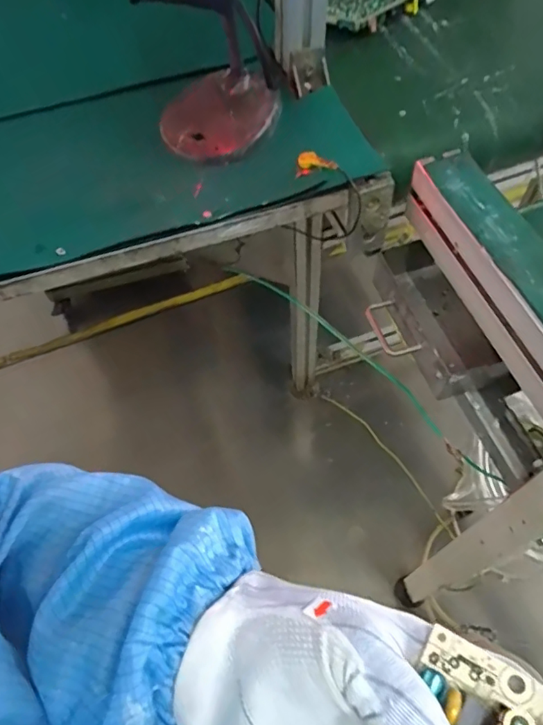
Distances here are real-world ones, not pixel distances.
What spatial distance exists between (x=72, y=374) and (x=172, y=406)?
10.76 inches

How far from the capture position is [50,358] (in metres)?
1.30

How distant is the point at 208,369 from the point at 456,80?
1002 mm

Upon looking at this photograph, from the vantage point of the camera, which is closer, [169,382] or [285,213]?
[285,213]

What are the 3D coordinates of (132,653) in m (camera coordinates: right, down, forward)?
(-0.054, 0.114, 0.200)

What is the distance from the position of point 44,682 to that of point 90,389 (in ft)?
3.92

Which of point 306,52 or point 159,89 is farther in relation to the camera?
point 159,89

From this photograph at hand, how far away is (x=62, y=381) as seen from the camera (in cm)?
132.6

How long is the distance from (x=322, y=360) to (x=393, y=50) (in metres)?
0.62

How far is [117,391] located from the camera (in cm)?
137.5

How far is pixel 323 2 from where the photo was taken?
490 mm

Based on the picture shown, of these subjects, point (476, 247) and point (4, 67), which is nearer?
point (476, 247)

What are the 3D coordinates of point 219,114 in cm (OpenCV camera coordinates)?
(-5.0, -23.8, 49.2)

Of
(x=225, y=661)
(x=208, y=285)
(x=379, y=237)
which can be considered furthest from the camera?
(x=208, y=285)

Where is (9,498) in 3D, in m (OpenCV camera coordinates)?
(-0.152, 0.079, 0.299)

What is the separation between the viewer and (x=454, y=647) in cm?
20.5

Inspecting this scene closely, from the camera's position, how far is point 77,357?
4.328 ft

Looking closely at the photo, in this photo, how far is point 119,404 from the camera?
1383 mm

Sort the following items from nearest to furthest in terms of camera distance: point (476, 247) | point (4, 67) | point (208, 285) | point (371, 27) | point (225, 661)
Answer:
point (225, 661) → point (476, 247) → point (371, 27) → point (4, 67) → point (208, 285)

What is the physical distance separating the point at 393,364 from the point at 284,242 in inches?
22.23

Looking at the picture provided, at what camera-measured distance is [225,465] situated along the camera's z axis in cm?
112.5

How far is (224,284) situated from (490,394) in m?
0.95

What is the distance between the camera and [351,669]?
180mm
